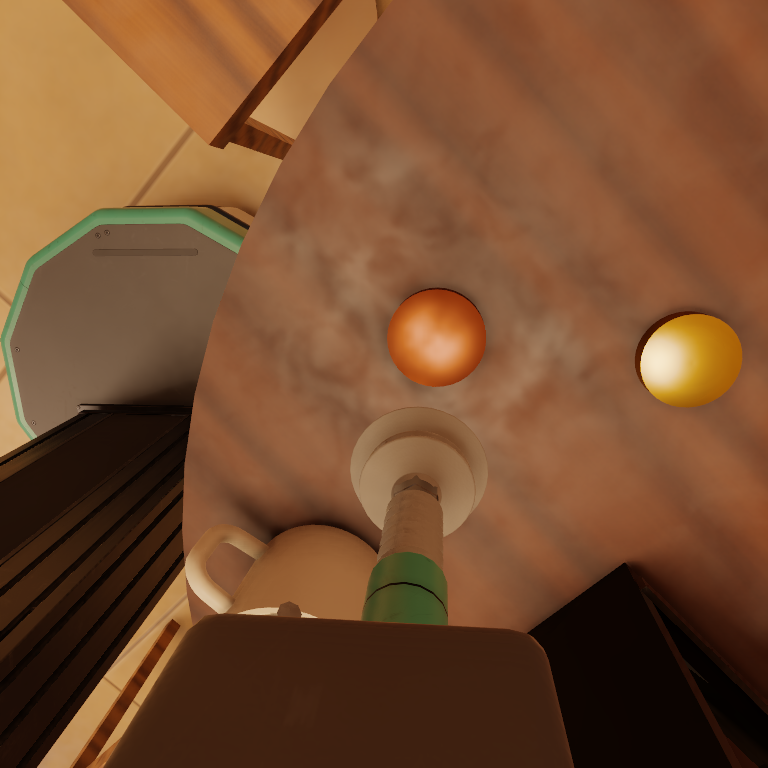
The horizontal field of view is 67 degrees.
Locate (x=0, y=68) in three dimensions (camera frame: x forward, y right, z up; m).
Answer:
(1.051, -0.700, 0.576)

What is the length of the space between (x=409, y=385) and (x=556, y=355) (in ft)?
0.286

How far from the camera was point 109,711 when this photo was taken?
1114 millimetres

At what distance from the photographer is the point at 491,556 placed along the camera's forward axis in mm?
371

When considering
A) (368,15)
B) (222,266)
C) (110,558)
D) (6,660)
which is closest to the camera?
(6,660)

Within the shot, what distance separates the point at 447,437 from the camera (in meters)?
0.180

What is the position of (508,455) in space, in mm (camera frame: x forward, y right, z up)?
(351, 76, -44)

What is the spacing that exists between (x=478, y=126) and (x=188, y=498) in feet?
0.960

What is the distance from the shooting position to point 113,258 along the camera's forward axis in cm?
87.3

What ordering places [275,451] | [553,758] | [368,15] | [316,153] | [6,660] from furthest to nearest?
[368,15], [6,660], [275,451], [316,153], [553,758]

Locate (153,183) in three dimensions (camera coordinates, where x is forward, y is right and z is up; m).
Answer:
(1.082, -0.433, 0.377)

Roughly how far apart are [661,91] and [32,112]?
1165 mm

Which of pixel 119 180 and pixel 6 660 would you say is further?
pixel 119 180

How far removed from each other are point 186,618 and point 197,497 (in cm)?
113.4

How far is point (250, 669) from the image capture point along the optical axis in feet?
0.146

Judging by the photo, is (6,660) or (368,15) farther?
(368,15)

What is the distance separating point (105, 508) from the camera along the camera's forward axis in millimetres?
625

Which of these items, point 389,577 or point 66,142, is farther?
point 66,142

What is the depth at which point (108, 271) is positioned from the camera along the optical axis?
0.879 m

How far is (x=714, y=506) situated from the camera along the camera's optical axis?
343 millimetres

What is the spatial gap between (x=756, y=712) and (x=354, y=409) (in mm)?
314

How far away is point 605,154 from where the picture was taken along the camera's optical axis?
30.1 cm

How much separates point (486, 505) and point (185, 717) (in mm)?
335
